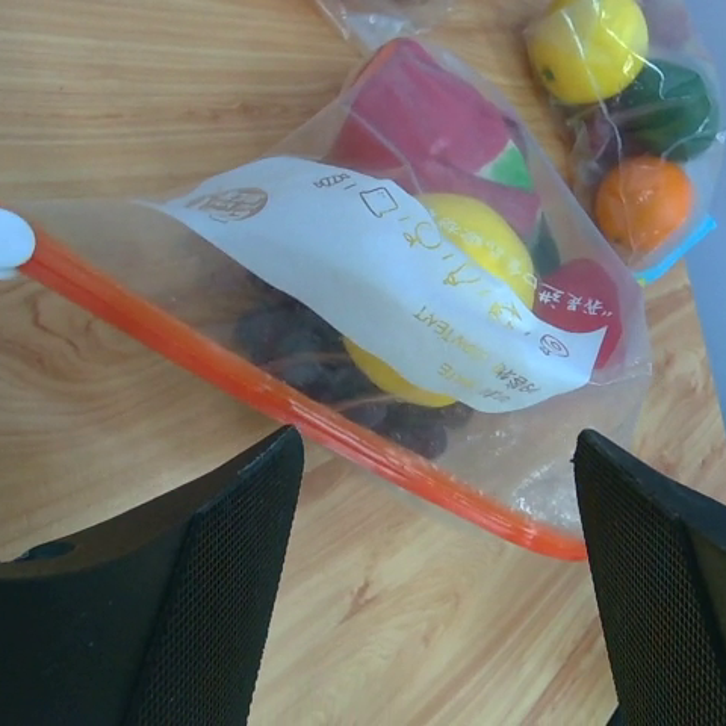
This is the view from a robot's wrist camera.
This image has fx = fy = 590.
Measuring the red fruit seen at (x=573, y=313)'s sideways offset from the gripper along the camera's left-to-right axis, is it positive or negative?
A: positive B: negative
A
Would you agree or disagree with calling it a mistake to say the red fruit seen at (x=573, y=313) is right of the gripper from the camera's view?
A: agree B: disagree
B
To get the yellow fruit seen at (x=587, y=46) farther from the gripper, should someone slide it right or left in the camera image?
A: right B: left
A
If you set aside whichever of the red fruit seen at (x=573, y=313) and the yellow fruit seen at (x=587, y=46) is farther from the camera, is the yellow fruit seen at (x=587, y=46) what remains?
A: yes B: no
B
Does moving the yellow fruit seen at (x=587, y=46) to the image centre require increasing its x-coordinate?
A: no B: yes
A
